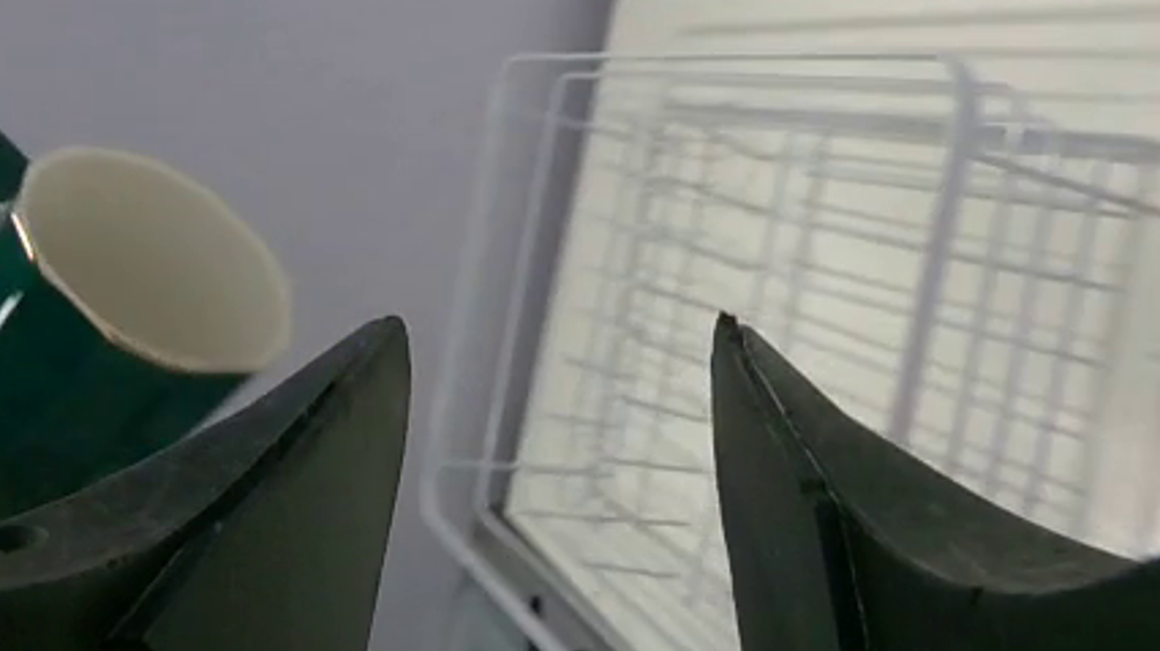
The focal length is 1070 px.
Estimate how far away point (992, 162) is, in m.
0.483
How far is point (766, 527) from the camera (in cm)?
9.9
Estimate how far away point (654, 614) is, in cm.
66.0
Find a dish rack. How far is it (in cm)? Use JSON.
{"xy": [1027, 295], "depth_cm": 45.6}
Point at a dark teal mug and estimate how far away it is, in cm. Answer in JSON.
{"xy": [115, 303], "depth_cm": 27.3}
